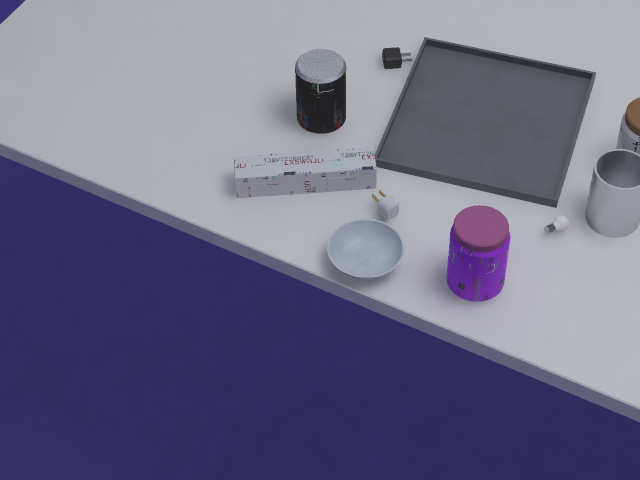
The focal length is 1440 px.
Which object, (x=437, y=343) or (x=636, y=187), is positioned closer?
(x=636, y=187)

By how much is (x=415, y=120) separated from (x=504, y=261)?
353 mm

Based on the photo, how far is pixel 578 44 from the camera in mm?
2263

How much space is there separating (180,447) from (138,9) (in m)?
0.894

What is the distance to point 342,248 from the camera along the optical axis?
6.502ft

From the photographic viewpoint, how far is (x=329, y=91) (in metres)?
2.072

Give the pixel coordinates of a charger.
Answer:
[394, 58]

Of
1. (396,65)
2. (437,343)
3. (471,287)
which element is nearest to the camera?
(471,287)

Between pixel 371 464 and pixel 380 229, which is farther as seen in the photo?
pixel 371 464

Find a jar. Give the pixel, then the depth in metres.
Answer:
(478, 253), 1.851 metres

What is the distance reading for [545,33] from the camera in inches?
89.83

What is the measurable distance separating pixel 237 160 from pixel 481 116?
1.255ft

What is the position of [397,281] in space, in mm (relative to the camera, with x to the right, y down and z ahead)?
(105, 56, 1952)

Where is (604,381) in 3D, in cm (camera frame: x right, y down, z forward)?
(36.4, 18.1, 183.9)

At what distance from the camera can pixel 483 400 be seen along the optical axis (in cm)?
284.1

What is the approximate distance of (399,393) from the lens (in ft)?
9.365

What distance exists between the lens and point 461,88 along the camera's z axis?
2.196 m

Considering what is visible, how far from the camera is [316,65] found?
2076 millimetres

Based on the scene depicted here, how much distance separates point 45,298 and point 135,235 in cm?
24.7
